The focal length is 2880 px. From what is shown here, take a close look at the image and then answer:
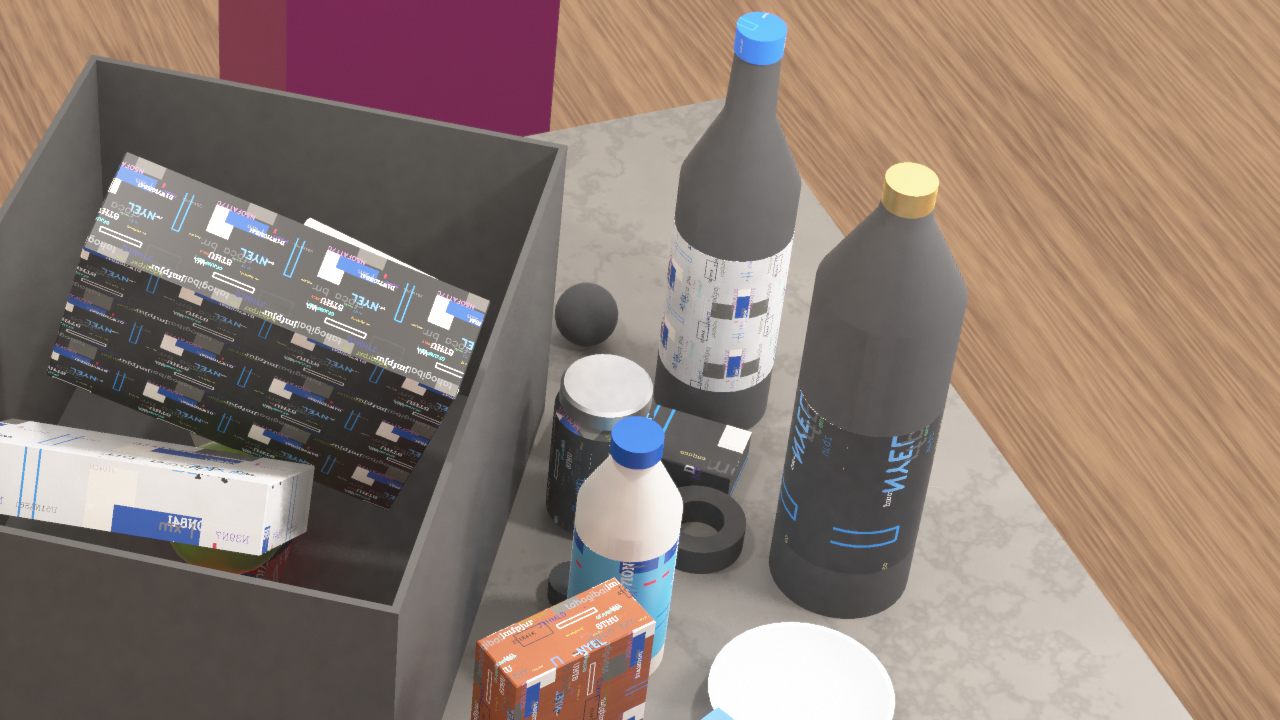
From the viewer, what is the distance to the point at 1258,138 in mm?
3641

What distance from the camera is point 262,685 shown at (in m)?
1.504

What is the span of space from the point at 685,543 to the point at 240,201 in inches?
15.99

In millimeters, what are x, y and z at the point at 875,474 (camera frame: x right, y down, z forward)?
(138, 67, 1691)

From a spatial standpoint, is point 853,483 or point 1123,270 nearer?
point 853,483

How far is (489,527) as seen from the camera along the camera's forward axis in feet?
5.678

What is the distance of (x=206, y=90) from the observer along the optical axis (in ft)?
5.791

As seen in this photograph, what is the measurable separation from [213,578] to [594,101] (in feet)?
7.123

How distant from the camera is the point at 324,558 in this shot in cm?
177.0

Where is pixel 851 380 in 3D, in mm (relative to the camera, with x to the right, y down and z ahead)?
(121, 12, 1648)

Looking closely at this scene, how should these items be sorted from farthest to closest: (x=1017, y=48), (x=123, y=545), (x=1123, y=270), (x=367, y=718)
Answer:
1. (x=1017, y=48)
2. (x=1123, y=270)
3. (x=123, y=545)
4. (x=367, y=718)

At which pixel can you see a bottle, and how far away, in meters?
(869,406), 1.655 meters

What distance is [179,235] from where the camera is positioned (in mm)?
1503

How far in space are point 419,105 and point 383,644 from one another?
5.464ft

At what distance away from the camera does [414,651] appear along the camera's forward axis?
152.7cm

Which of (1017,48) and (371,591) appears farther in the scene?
(1017,48)

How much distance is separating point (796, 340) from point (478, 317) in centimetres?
47.0

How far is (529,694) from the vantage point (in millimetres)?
1499
